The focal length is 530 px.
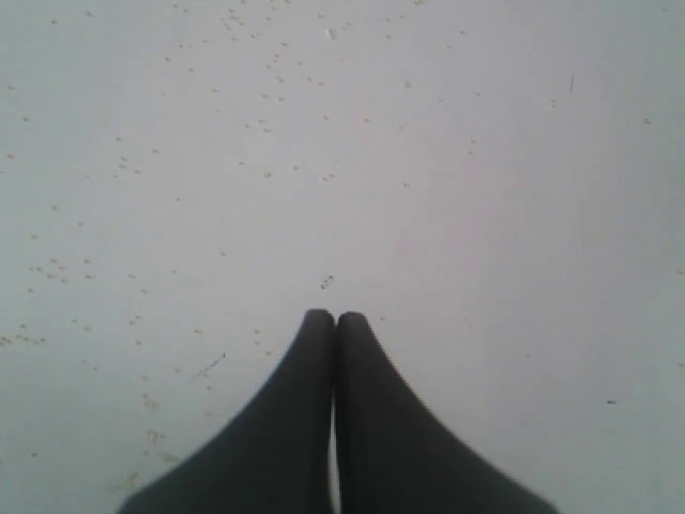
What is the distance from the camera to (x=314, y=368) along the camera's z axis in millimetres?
96

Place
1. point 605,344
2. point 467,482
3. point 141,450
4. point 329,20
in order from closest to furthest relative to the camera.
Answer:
1. point 467,482
2. point 141,450
3. point 605,344
4. point 329,20

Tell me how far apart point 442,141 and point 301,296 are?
108 millimetres

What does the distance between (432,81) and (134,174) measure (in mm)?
161

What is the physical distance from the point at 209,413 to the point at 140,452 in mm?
33

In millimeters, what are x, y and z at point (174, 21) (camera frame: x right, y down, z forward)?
(-88, -113, 281)

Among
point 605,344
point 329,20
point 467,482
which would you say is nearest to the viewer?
point 467,482

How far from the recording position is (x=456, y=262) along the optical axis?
0.262 metres

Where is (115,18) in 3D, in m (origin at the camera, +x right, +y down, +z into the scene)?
(-0.119, -0.114, 0.279)

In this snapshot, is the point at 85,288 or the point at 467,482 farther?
the point at 85,288

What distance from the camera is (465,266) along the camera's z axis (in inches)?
10.30

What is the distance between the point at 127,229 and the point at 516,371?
0.198 m

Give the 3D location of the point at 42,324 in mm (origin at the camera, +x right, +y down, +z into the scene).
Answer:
(-137, 41, 244)

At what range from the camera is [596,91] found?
286 millimetres

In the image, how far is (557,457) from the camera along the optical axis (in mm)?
244

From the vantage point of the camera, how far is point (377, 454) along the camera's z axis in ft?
0.237

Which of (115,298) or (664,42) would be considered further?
(664,42)

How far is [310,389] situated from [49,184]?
22.4cm

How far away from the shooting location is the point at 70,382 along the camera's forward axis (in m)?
0.240

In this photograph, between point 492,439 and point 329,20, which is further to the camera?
point 329,20

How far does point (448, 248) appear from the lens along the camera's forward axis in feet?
0.863

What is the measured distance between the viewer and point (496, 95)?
28.3 cm

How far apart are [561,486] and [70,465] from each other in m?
0.219
